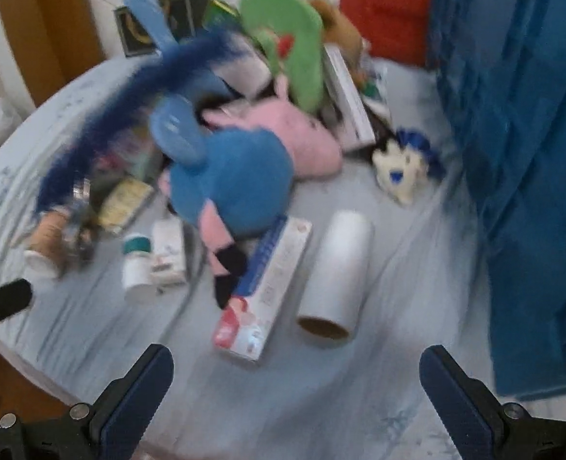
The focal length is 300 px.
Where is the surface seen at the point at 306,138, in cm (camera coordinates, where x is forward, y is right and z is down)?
(28.7, 2.2, -9.1)

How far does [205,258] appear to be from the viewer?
26.5 cm

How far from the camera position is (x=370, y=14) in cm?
49.3

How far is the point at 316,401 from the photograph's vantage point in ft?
0.623

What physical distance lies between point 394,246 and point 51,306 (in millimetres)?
357

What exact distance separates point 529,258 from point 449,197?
17.1 centimetres

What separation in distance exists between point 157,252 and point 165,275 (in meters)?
0.026

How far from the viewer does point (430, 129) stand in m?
0.393

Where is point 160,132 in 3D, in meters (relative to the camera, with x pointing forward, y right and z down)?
(0.206, -0.092, -0.075)

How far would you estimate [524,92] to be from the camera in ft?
0.439

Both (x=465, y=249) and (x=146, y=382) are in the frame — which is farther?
(x=465, y=249)

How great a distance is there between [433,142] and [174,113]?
0.335 m

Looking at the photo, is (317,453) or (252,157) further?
(252,157)

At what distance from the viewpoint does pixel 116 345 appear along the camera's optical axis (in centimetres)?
21.6

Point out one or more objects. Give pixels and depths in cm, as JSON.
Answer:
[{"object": "tabletop", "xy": [351, 394], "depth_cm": 19.0}, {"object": "roll", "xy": [337, 278], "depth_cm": 21.3}, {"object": "toothpaste box", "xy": [266, 287], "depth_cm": 22.9}]

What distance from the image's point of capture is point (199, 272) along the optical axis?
25.5 centimetres

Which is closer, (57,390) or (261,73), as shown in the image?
(57,390)

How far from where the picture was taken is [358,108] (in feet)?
0.936
